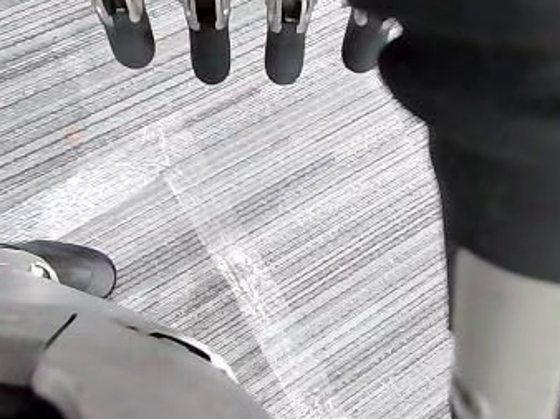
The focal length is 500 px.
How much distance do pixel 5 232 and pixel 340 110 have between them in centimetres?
40.8

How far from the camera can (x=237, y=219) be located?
0.59 m

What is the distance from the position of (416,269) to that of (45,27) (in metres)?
0.53

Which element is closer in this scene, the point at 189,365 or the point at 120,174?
the point at 189,365

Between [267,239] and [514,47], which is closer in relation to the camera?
[514,47]

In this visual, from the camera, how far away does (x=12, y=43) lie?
51.7 centimetres

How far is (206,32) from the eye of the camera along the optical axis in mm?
192

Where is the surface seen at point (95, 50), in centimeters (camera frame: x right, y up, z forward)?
(-20.4, 17.6, 53.8)

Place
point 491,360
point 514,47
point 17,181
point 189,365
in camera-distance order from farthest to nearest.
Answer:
point 17,181, point 189,365, point 491,360, point 514,47

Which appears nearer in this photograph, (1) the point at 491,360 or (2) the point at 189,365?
(1) the point at 491,360

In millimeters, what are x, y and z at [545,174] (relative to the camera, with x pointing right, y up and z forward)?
(27, 4, 51)

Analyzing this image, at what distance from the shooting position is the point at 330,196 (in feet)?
2.03

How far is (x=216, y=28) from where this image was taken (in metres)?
0.19

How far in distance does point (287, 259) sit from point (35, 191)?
290 millimetres

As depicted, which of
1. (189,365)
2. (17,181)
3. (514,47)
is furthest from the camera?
(17,181)

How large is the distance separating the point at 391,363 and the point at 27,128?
50.9cm

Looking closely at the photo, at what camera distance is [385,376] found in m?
0.63

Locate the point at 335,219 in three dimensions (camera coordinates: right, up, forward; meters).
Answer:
(0.068, -0.011, 0.620)

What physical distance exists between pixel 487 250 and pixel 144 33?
156mm

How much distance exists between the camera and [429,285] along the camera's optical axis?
66.0 centimetres

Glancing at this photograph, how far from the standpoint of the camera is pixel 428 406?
651mm

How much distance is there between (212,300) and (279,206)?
13.5cm

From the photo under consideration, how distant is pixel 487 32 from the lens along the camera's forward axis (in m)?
0.05
